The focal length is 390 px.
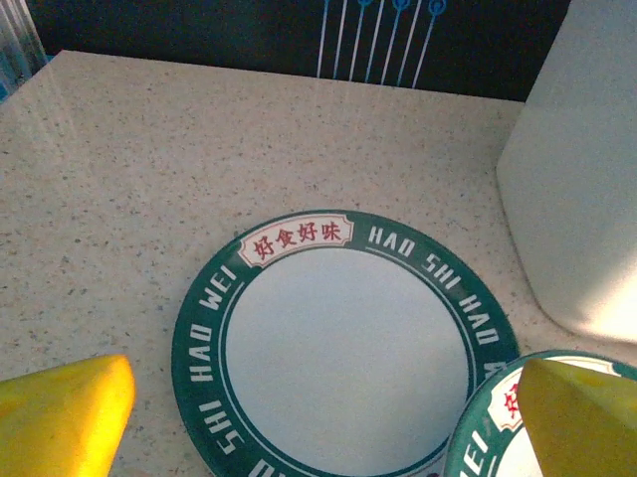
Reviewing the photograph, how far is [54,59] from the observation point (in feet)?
1.312

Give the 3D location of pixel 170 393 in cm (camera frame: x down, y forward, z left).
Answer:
(7.5, 18.7, 7.2)

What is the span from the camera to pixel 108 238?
0.247 metres

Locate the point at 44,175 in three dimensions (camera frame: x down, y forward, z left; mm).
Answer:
(-46, 281, 201)

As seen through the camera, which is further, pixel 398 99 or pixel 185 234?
pixel 398 99

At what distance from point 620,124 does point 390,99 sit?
0.252 metres

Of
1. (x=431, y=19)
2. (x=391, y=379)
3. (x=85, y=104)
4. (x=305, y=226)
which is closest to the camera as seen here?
(x=391, y=379)

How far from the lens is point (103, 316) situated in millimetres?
210

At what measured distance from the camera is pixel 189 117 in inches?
13.80

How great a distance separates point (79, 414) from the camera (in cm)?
7.5

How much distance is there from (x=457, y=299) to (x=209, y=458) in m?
0.158

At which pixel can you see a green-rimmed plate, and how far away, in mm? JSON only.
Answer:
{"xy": [338, 348], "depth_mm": 213}

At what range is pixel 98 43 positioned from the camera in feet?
1.351

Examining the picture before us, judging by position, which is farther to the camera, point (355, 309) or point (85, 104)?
point (85, 104)

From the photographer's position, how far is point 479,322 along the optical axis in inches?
8.71

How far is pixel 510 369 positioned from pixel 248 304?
0.137 meters

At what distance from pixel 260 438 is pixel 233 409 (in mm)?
18

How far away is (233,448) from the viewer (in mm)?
162
